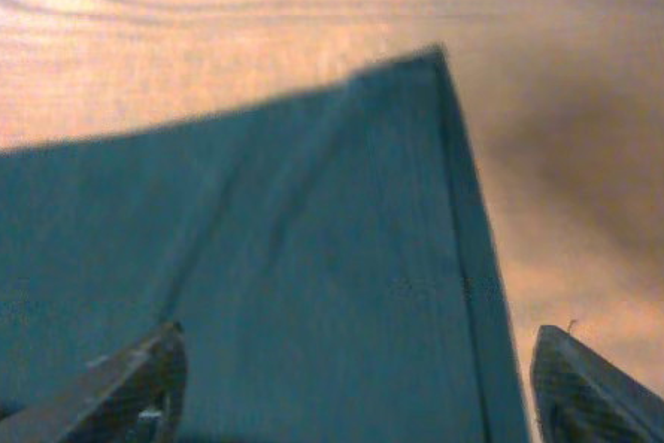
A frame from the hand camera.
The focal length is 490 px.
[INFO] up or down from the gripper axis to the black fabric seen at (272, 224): down
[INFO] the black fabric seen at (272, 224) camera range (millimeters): 263
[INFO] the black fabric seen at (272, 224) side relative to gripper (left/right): left
